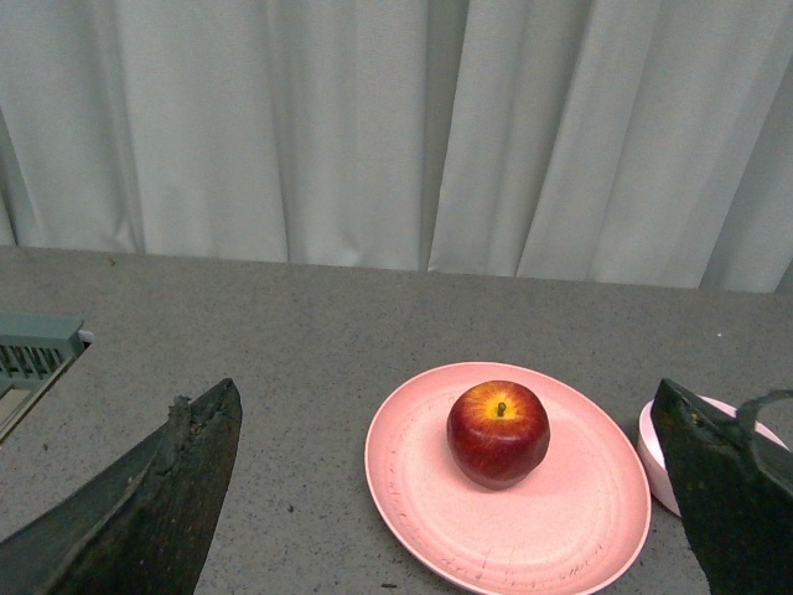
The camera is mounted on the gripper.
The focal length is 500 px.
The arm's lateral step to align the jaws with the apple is 6.7 centimeters to the right.
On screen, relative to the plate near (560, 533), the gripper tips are higher.
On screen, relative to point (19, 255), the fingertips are lower.
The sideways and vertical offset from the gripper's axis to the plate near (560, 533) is 11.5 centimeters to the right and 27.0 centimeters down.
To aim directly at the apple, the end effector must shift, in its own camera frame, down.
